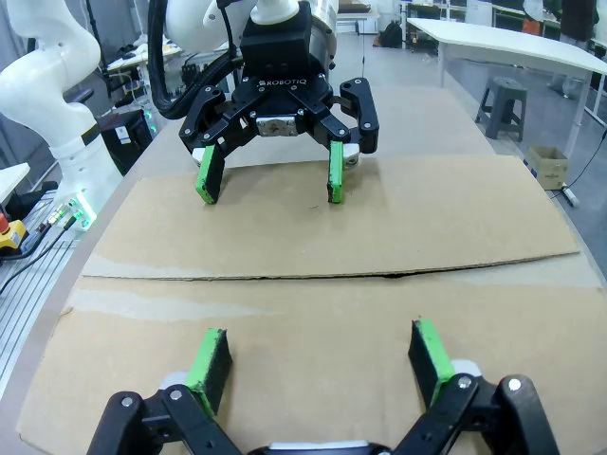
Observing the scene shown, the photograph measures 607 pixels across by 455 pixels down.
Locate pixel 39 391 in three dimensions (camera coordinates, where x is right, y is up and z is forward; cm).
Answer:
(-13.6, -8.1, 13.2)

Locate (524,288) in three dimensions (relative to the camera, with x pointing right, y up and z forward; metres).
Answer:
(0.120, -0.027, 0.156)

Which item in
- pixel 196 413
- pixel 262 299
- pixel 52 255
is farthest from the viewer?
pixel 52 255

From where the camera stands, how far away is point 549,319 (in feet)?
0.46

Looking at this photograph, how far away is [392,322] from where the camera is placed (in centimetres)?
15.1

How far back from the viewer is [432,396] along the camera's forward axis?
0.10 meters

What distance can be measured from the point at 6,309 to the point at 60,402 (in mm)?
606

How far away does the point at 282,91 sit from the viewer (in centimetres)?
25.7

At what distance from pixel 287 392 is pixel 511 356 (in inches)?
3.95

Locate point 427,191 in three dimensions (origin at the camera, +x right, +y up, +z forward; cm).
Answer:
(9.8, 3.5, 25.0)

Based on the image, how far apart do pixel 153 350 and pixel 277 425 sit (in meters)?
0.08

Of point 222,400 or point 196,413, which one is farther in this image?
point 222,400

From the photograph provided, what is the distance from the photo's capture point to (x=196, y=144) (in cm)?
26.0

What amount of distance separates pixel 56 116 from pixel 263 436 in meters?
0.66

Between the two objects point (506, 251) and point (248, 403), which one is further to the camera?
point (506, 251)

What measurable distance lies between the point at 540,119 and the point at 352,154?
9.444 ft

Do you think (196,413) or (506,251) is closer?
(196,413)

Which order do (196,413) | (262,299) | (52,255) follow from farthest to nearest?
1. (52,255)
2. (262,299)
3. (196,413)

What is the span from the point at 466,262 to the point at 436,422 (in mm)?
126

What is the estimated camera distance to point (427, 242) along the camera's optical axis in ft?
0.69

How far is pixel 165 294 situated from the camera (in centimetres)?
20.8

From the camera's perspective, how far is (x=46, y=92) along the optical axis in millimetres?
472

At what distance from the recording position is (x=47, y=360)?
14.8 cm
